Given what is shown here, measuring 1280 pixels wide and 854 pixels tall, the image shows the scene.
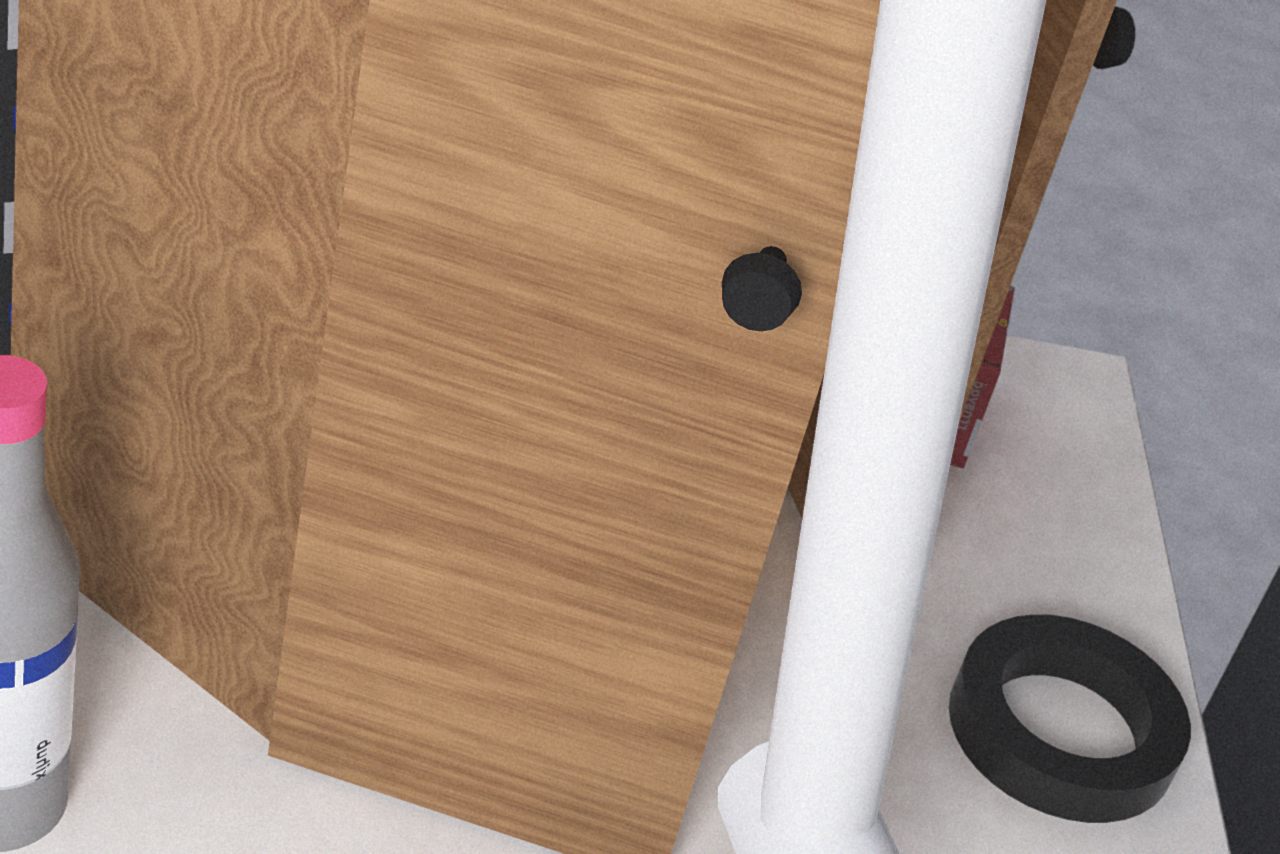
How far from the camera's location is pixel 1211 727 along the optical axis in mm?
1564

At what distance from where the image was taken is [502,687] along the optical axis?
3.079 ft

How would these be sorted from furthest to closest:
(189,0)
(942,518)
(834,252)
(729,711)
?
(942,518) > (729,711) > (189,0) > (834,252)

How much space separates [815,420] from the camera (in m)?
1.174

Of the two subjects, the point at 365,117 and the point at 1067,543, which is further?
the point at 1067,543

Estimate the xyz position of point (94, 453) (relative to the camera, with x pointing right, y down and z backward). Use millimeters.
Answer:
(-243, 12, -999)

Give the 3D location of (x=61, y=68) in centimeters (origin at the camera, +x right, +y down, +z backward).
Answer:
(-23.0, -14.3, -89.5)

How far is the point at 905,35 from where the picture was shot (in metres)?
0.545

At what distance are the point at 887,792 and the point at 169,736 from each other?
0.334 m

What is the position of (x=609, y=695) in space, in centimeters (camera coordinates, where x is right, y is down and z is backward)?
(-1.3, 11.1, -92.6)

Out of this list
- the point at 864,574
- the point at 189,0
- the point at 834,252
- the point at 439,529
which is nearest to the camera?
the point at 864,574

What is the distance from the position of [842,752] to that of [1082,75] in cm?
35.0

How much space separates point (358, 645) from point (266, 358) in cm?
13.3

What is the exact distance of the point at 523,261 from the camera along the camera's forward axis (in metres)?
0.807

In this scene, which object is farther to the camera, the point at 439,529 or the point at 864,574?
the point at 439,529

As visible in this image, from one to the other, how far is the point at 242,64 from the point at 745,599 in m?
0.279

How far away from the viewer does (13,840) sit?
3.066ft

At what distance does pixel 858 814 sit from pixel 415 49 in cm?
29.7

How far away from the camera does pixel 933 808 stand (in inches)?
41.68

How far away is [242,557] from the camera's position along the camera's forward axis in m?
0.962

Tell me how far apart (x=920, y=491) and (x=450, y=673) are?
0.350 metres

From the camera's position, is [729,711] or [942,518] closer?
[729,711]

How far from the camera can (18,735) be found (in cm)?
89.4
